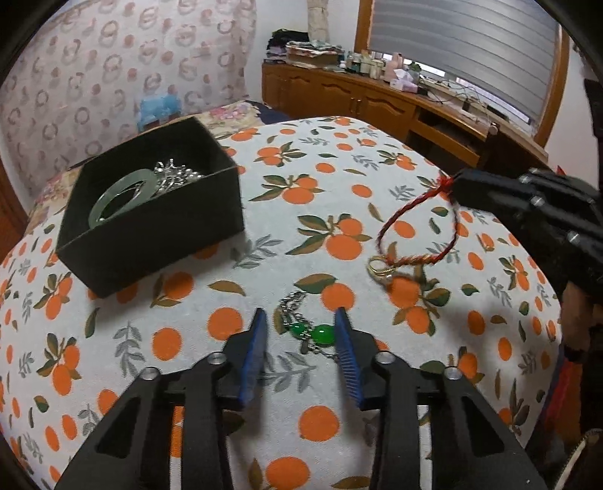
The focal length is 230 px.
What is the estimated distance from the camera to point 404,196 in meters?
0.22

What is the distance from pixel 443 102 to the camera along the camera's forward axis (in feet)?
3.34

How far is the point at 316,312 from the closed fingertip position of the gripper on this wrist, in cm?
1.1

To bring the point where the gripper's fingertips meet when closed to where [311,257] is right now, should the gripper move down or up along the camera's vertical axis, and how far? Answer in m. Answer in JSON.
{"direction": "up", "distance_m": 0.034}

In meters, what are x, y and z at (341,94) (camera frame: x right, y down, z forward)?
(0.260, -1.038, 1.204)

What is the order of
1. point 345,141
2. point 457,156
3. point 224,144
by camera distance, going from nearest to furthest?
point 224,144, point 345,141, point 457,156

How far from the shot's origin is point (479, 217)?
8.58 inches

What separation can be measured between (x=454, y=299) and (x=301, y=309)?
0.385 feet

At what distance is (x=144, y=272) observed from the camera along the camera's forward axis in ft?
0.44

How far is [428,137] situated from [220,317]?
4.095ft

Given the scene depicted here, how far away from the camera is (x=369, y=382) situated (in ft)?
0.23

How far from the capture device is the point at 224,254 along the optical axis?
0.15m

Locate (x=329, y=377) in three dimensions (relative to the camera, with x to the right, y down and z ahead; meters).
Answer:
(0.015, 0.065, 0.112)

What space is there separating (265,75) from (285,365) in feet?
7.61

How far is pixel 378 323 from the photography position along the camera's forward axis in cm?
13.4

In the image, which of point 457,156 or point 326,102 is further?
point 326,102

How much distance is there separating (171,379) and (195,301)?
0.07 meters

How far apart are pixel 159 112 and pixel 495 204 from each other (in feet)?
6.66

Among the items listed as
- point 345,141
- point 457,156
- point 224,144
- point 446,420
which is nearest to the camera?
point 446,420

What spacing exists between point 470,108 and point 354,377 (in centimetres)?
160.4

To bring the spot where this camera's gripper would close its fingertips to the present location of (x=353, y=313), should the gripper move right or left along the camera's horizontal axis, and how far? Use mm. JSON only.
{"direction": "right", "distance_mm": 32}

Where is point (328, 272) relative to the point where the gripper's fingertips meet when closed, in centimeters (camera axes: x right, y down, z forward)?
(1.9, -2.4, 2.3)

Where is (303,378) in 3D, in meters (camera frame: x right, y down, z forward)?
(0.001, 0.065, 0.111)

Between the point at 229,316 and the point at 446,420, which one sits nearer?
the point at 446,420

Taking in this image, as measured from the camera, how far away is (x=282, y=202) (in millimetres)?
192

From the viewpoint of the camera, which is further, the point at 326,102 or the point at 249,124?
the point at 326,102

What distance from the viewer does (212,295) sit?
136mm
